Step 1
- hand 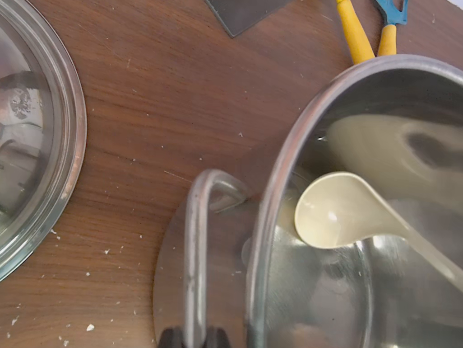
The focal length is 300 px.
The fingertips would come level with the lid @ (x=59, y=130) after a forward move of 17.6 cm.
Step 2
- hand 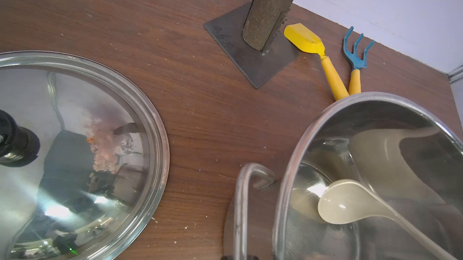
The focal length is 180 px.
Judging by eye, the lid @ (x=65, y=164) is 21.7 cm from the camera.
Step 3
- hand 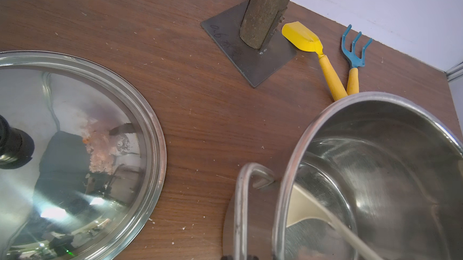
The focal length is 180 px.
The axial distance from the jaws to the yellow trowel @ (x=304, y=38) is 39.4 cm.
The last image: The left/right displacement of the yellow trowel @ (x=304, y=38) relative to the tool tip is 14.5 cm right.
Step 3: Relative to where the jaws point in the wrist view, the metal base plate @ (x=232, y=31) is 13.0 cm up.
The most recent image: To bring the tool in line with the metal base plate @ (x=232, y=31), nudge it left.
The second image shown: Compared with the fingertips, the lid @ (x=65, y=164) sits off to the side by 20.9 cm left.
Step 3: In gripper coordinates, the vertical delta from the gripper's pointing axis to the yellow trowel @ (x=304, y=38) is 12.0 cm up.
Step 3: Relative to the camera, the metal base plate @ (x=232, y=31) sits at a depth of 36.8 cm.
